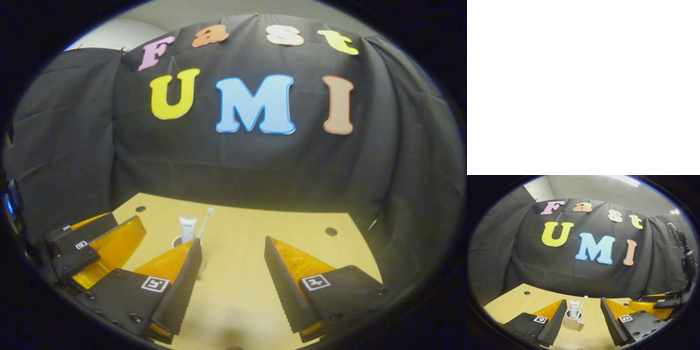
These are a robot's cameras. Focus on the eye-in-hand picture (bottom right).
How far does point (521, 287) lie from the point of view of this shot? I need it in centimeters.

~56.5 centimeters

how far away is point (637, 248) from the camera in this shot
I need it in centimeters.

~84.9 centimeters

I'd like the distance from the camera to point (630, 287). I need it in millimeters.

~849 millimeters

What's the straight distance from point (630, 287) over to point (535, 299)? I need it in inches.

~42.6 inches

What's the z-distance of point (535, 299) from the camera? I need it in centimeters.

~48.7 centimeters

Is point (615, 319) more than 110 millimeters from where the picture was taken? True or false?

False

